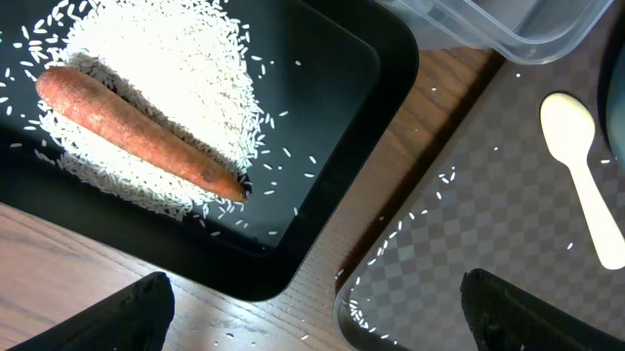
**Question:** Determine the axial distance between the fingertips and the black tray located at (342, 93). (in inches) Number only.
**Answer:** 5.4

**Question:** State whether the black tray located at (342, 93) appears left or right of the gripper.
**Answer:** right

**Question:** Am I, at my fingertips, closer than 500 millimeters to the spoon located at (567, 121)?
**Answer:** Yes

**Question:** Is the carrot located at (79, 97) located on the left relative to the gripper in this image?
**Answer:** Yes

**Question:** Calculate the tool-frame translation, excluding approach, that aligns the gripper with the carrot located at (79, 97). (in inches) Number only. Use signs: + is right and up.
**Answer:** -4.9, 1.4

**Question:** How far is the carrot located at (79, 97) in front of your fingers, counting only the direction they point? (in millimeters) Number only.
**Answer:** 99

